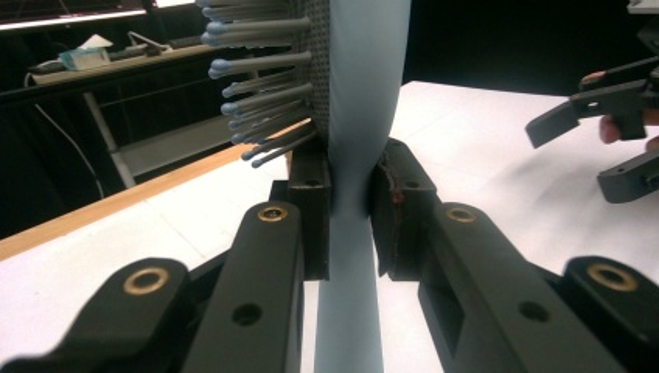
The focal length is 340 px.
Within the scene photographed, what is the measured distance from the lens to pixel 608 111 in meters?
0.26

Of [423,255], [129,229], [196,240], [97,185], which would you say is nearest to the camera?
[423,255]

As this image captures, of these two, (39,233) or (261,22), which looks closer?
(261,22)

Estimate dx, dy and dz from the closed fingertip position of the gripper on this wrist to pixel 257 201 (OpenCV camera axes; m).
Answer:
(-0.080, 0.019, 0.240)

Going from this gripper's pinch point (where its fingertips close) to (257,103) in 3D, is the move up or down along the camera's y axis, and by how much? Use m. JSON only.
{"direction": "up", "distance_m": 0.021}

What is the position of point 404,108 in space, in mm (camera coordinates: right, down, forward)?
(119, -127, 540)

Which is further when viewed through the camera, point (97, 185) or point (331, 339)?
point (97, 185)

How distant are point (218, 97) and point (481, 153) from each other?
1.67 metres

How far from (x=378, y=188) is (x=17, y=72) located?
1.85 metres

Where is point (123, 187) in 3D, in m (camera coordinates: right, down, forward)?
(-0.947, 0.000, 1.536)

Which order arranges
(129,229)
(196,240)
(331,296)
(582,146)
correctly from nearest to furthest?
(331,296), (196,240), (129,229), (582,146)

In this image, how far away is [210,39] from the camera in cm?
9.7

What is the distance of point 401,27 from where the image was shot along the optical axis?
79 millimetres

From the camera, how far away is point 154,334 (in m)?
0.05

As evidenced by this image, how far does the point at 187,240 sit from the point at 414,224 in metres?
0.27

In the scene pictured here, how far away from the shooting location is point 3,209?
1353 millimetres

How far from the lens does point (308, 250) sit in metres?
0.09

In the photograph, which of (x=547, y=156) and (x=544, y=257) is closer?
(x=544, y=257)

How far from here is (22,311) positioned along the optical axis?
0.817 ft

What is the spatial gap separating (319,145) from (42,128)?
164.1 centimetres

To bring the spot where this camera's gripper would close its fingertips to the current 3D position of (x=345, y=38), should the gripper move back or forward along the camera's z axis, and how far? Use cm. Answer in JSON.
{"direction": "back", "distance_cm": 2.9}

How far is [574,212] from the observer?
0.27 meters

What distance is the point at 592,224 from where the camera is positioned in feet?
0.83

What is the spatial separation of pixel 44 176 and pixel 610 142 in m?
1.68

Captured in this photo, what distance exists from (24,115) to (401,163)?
166.4 centimetres

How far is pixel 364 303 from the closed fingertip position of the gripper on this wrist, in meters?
0.04

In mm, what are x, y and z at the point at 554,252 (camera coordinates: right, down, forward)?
(157, 46, 234)
